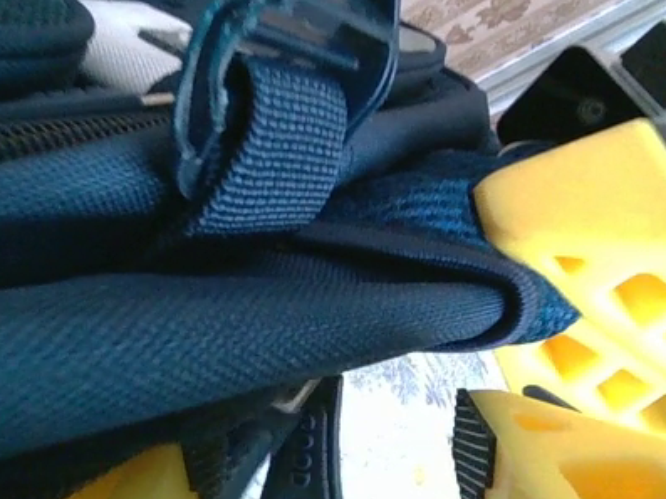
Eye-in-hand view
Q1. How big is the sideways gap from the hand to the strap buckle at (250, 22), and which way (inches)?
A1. 0.4 in left, approximately.

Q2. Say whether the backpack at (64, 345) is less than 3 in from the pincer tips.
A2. Yes

